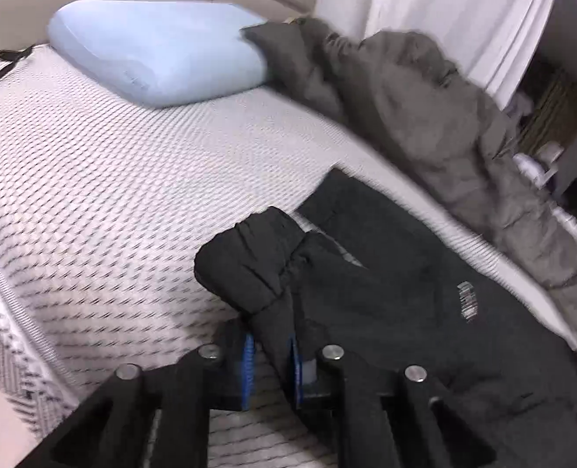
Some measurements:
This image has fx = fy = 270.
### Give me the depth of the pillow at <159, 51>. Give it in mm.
323

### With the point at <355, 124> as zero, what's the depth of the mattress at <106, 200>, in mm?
-368

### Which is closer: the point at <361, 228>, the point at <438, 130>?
point at <361, 228>

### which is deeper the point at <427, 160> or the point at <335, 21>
point at <335, 21>

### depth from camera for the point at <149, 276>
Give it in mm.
173

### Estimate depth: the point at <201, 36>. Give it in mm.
399

